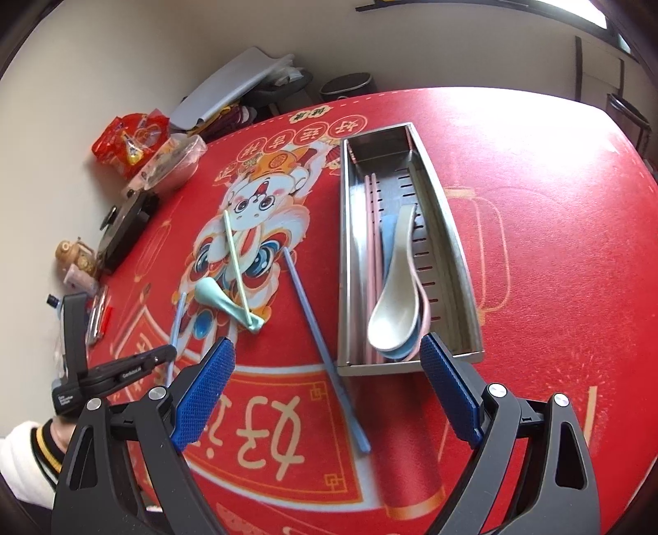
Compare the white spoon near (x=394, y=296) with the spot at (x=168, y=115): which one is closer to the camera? The white spoon near (x=394, y=296).
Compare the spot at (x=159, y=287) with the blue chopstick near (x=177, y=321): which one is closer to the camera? The blue chopstick near (x=177, y=321).
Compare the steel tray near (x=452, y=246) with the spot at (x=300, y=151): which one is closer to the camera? The steel tray near (x=452, y=246).
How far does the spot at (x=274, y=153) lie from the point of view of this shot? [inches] About 16.8 inches.
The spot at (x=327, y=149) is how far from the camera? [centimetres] Estimated at 36.6 centimetres.
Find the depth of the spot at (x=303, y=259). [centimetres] The camera is 27.2 centimetres from the spot at (x=303, y=259).
